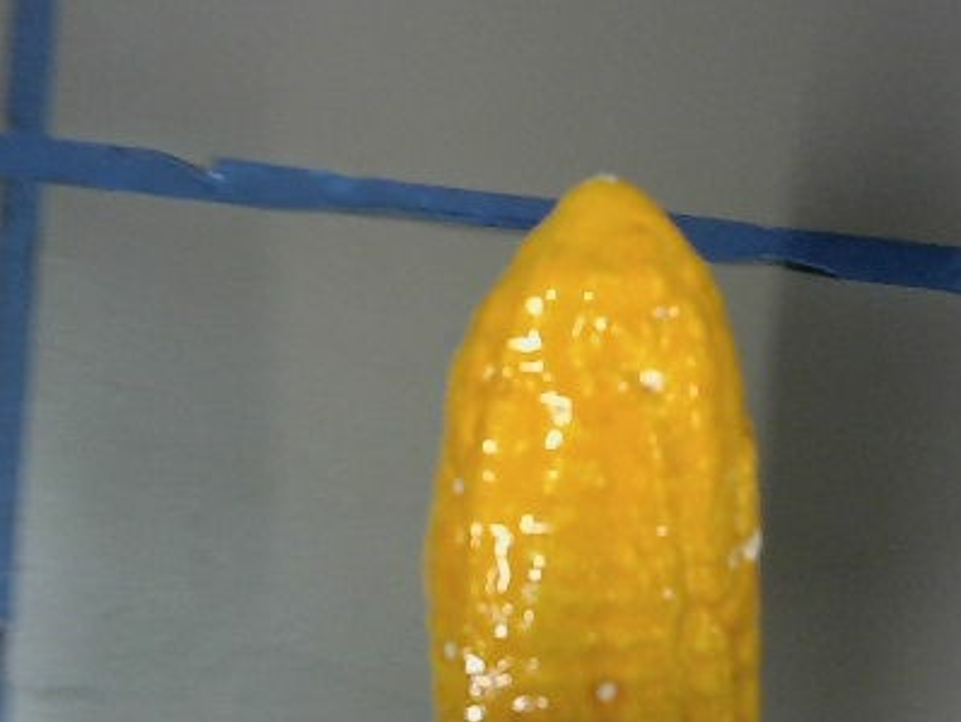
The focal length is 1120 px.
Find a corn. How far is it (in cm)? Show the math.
Position in the image: (595, 493)
Edge pixels: (428, 587), (756, 587)
Apparent size = 756 - 428 = 328 px
Real size: about 3.6 cm
Depth = focal length * real size / apparent size = 1120 * 3.6 / 328 = 12.3 cm
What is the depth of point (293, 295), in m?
0.24
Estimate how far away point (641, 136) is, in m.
0.24
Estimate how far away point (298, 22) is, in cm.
23.8
